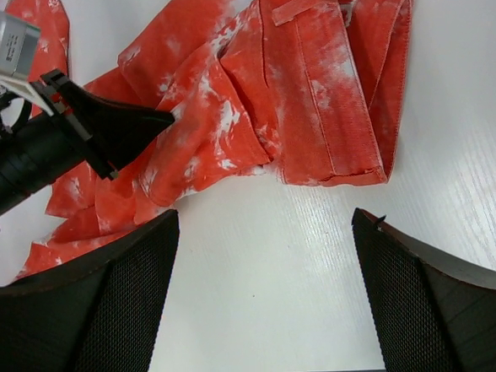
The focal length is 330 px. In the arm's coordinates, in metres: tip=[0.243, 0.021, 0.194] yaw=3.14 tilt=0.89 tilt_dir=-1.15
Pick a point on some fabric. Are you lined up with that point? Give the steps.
Fabric: pixel (278, 76)
Going straight down, the gripper lands at: (345, 182)
Offset right in the image ≈ -0.050 m
Offset up in the image ≈ 0.090 m
Image right, in the arm's axes = (cos(yaw), sin(yaw)) = (cos(3.14), sin(3.14)) = (-1.000, 0.002)
Image up, in the arm's axes = (-sin(yaw), cos(yaw)) = (-0.002, -1.000)
Move = offset right × image right + offset up × image up = -0.050 × (-1.000, 0.002) + 0.090 × (-0.002, -1.000) = (0.050, -0.090) m
Goal = tip + move = (0.243, 0.021) + (0.050, -0.090) = (0.293, -0.069) m
Length of the move = √(0.050² + (-0.090)²) = 0.103 m
Lined up (within 0.02 m)? 0.103 ≥ 0.02, so no
